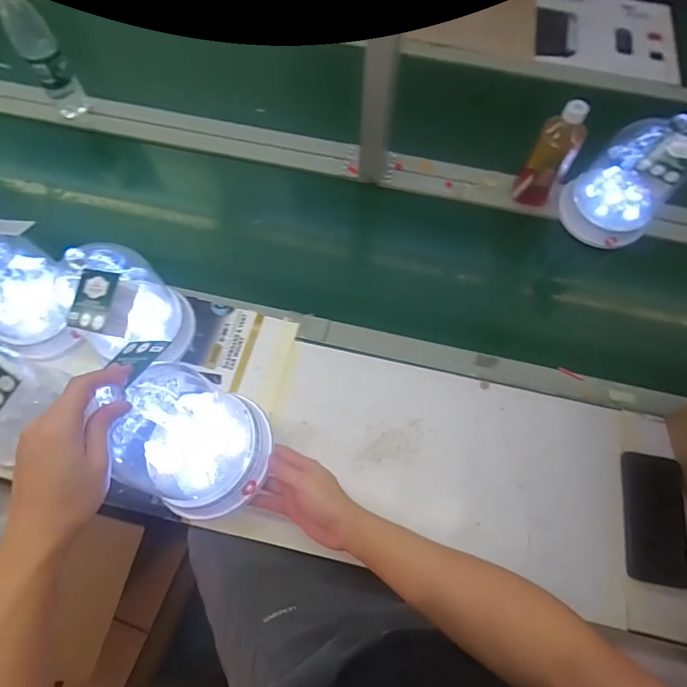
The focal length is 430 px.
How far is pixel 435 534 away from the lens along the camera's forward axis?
0.580m

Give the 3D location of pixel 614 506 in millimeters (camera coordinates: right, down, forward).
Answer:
(382, 230, 604)

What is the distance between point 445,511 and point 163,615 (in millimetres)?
765

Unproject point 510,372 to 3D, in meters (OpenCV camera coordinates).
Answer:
(0.265, 0.046, 0.681)

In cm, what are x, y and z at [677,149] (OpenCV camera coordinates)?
(48.6, -28.2, 63.3)

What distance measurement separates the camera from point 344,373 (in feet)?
2.164

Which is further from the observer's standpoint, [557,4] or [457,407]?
[557,4]

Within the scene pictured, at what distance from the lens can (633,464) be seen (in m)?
0.612

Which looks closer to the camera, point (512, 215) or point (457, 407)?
point (457, 407)

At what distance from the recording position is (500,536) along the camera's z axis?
0.583 m

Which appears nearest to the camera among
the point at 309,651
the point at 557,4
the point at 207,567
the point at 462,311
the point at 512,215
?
the point at 309,651

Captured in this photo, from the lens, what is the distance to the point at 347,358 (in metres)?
0.668

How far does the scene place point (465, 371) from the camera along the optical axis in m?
0.685

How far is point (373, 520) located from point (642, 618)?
40.1 centimetres

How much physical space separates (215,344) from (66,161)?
2.391 feet

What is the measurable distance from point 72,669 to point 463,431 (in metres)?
0.774

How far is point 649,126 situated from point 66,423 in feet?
2.874

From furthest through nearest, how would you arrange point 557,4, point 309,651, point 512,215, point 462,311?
point 557,4
point 462,311
point 512,215
point 309,651

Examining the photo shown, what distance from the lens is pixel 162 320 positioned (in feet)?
2.134

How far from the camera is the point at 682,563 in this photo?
567 millimetres

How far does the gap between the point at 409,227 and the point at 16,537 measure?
0.835m

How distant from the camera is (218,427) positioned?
52.8 cm

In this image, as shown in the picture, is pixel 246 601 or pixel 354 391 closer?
pixel 246 601
